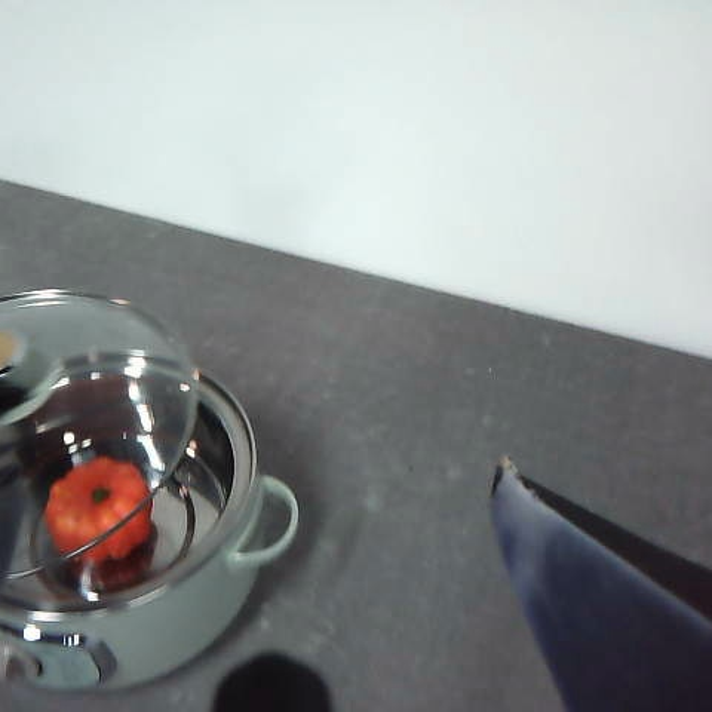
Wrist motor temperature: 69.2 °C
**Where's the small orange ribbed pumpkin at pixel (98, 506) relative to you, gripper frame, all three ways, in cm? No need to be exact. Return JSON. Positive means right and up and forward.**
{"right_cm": -12, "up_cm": -21, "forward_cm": 30}

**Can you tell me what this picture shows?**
A robot gripper's view of a grey surface against a white wall, with a glass lid tilted over a pale green pot holding a small orange-red ribbed object.

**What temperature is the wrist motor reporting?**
69.2 °C

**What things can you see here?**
A pale green pot, a glass lid, an orange-red pumpkin-shaped item and part of the gripper on a grey surface.

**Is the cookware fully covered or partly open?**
Partly open

